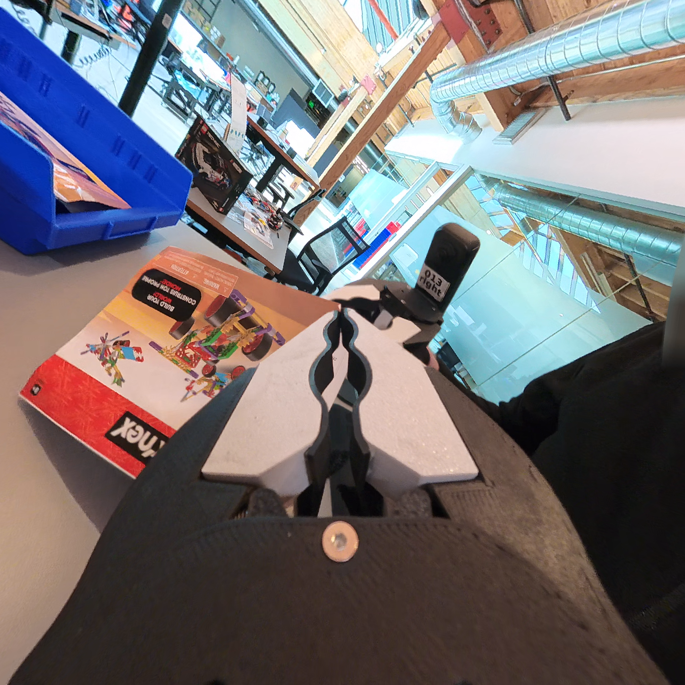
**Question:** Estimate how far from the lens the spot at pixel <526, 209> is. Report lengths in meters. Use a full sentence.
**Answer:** Relative to the camera, the spot at pixel <526, 209> sits at a depth of 3.54 m.

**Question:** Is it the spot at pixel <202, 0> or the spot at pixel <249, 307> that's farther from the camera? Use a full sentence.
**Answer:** For the spot at pixel <202, 0> versus the spot at pixel <249, 307>, the deeper object is the spot at pixel <202, 0>.

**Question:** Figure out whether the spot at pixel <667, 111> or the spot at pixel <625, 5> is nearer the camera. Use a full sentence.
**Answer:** Comparing the spot at pixel <625, 5> with the spot at pixel <667, 111>, the nearer to the camera is the spot at pixel <625, 5>.

